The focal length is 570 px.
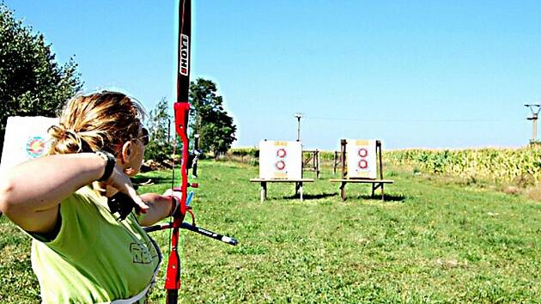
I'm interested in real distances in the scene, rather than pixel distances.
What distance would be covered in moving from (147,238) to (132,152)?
0.31m

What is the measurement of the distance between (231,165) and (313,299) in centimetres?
3216

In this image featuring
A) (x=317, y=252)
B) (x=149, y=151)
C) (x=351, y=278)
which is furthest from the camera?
(x=149, y=151)

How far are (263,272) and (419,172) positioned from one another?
81.4 feet

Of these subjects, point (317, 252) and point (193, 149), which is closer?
point (193, 149)

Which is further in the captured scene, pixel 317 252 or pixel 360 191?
pixel 360 191

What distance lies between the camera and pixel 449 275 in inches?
225

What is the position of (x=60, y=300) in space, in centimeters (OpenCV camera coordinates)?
(-50, 35, 137)

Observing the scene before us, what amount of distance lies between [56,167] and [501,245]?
24.1 ft

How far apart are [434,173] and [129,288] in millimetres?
29655

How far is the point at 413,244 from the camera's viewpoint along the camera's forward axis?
738cm

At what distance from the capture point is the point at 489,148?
83.4 ft

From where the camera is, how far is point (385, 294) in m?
4.85

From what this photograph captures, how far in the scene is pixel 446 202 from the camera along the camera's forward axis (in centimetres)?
1323

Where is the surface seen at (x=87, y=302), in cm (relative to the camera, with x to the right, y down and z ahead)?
(-44, 36, 137)

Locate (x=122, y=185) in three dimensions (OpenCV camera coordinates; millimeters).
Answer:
(-314, 72, 1217)

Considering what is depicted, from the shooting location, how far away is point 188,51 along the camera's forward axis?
1.86m

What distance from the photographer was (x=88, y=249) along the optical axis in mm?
1347

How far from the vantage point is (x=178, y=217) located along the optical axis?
6.30 feet

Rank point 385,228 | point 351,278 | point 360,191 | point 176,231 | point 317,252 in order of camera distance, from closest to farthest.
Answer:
point 176,231 < point 351,278 < point 317,252 < point 385,228 < point 360,191

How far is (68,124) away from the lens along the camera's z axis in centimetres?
133

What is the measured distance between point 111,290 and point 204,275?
414 cm

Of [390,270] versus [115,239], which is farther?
[390,270]
